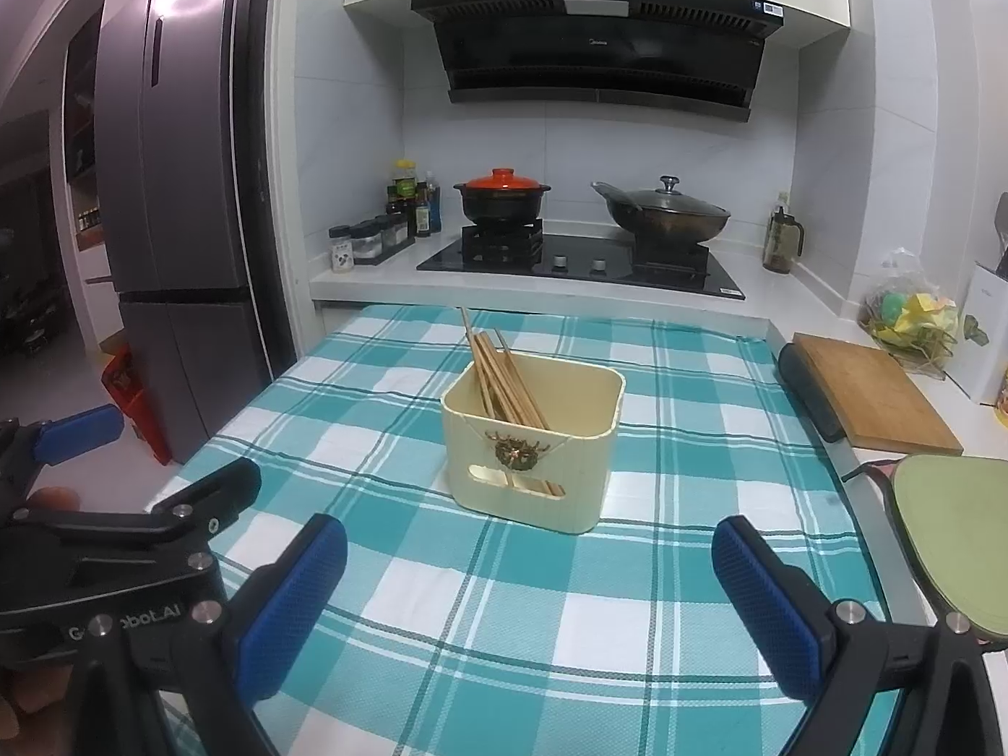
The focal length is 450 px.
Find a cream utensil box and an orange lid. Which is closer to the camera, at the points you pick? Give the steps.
Cream utensil box: pixel (496, 460), depth ≈ 39.9 cm
Orange lid: pixel (500, 176), depth ≈ 102.8 cm
Compare the depths: 39.9 < 102.8
Closer to the camera: cream utensil box
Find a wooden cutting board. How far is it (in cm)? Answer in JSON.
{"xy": [881, 411], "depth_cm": 46.1}
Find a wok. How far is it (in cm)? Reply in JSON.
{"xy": [669, 216], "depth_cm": 89.7}
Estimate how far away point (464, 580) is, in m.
0.372
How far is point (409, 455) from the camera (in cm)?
52.0
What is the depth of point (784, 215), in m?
1.053
